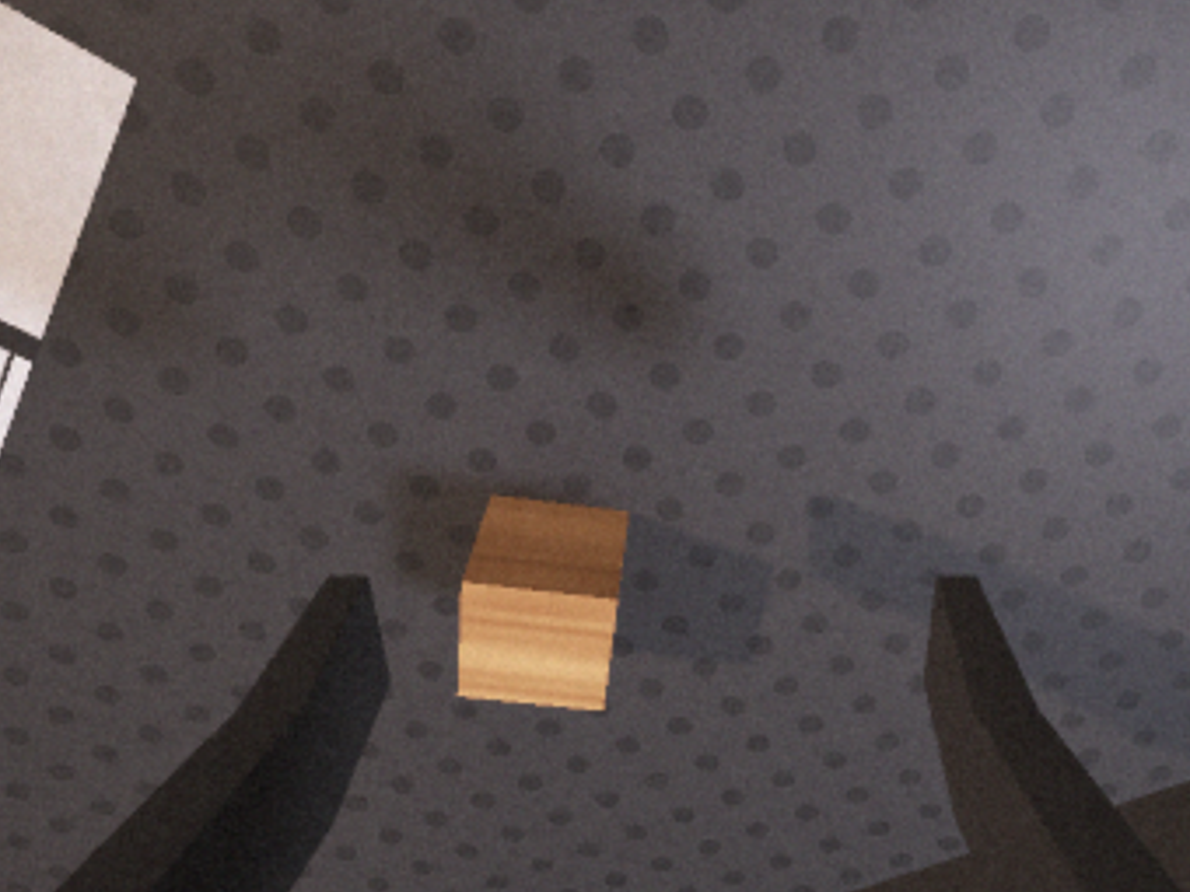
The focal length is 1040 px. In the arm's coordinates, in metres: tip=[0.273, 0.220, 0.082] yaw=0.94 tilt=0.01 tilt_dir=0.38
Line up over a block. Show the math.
Block: at (540, 603)
Going straight down, the gripper lands at: (674, 400)
Offset right in the picture ≈ -0.023 m
Offset up in the picture ≈ -0.025 m
Picture right, in the arm's axes = (cos(yaw), sin(yaw)) = (cos(0.94), sin(0.94)) = (0.590, 0.808)
Picture up, in the arm's axes = (-sin(yaw), cos(yaw)) = (-0.808, 0.590)
Move = offset right × picture right + offset up × picture up = -0.023 × (0.590, 0.808) + (-0.025) × (-0.808, 0.590) = (0.007, -0.033) m
New position = tip + move = (0.273, 0.220) + (0.007, -0.033) = (0.280, 0.187) m
Distance to move = √(0.007² + (-0.033)²) = 0.034 m
Lined up already (within 0.02 m)? 0.034 ≥ 0.02, so no
